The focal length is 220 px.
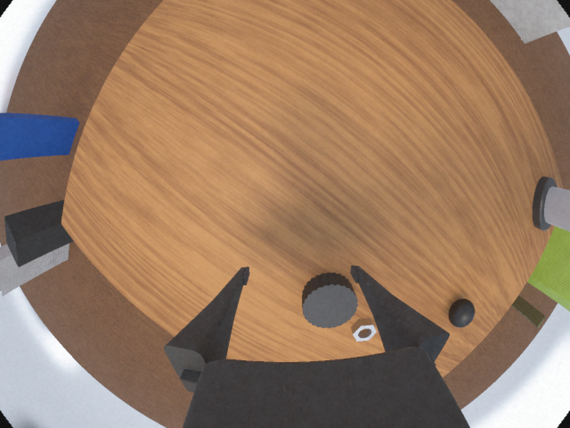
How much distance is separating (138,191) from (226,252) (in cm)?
12.3

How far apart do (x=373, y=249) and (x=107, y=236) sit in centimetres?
32.6

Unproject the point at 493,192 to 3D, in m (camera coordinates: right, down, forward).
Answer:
(0.263, -0.027, 0.179)

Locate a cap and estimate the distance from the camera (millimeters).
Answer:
(329,300), 190 millimeters

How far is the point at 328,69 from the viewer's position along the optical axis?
0.166m

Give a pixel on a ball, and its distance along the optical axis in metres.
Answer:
[461,313], 0.183 metres

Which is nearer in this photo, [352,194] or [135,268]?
[352,194]

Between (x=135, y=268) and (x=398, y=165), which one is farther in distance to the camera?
(x=135, y=268)

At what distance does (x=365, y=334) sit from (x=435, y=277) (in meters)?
0.108

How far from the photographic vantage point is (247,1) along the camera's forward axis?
5.86 inches

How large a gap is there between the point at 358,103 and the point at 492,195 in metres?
0.207

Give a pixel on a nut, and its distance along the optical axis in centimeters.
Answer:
(364, 333), 22.0 centimeters

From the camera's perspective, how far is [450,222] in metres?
0.191

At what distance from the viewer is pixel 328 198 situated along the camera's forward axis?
0.193 metres

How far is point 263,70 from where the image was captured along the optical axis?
6.67 inches

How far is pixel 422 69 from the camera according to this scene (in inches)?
6.17

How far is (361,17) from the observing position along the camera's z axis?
0.148 m

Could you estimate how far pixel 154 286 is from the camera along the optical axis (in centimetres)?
22.8

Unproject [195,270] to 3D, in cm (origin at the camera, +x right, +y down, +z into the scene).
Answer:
(-9.9, 6.2, 21.7)

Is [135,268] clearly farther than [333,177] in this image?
Yes
